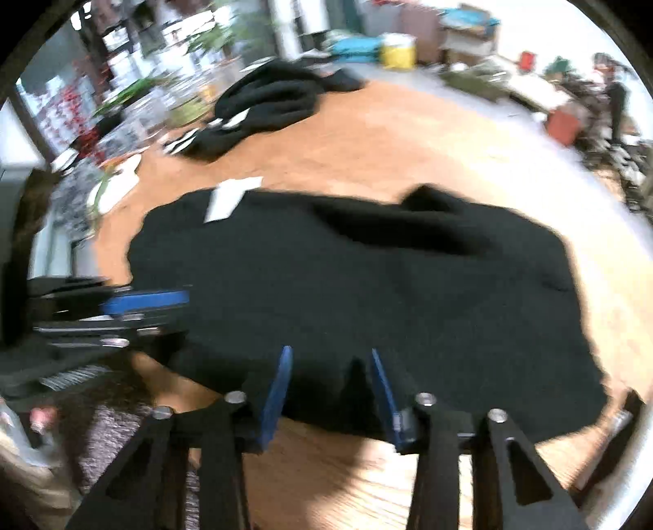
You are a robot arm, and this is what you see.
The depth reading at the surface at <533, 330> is 128 mm.
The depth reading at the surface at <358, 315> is 152 mm.
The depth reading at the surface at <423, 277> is 155 mm.
